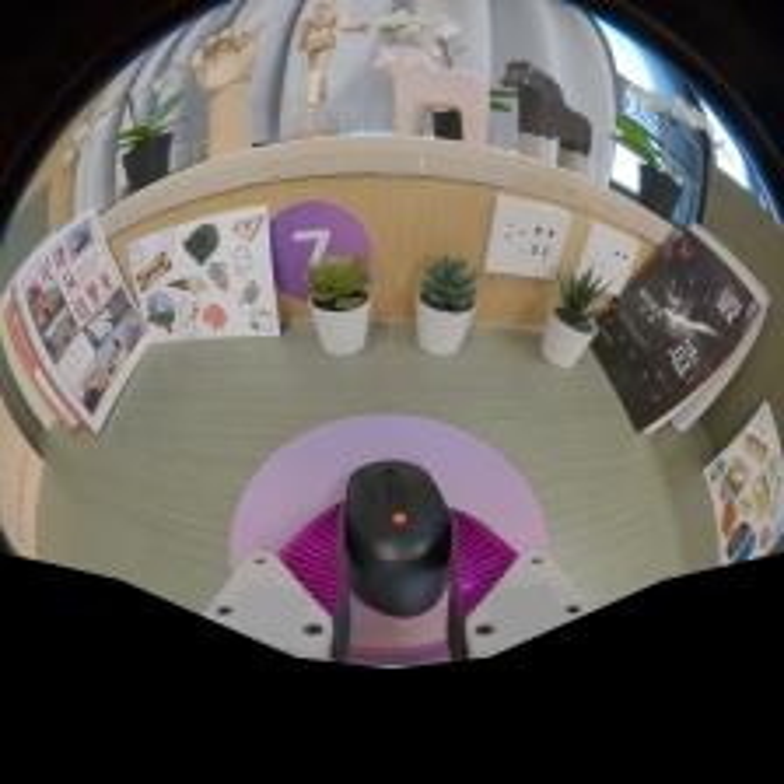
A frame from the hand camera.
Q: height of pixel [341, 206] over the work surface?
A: 140 mm
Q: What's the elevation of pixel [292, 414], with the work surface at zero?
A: 0 mm
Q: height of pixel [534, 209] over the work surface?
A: 157 mm
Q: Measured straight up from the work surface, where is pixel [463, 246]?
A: 101 mm
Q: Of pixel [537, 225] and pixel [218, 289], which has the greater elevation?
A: Pixel [537, 225]
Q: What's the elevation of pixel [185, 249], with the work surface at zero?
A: 119 mm
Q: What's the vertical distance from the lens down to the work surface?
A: 215 mm
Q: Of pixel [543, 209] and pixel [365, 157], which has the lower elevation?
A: Pixel [543, 209]
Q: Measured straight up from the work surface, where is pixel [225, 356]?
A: 0 mm
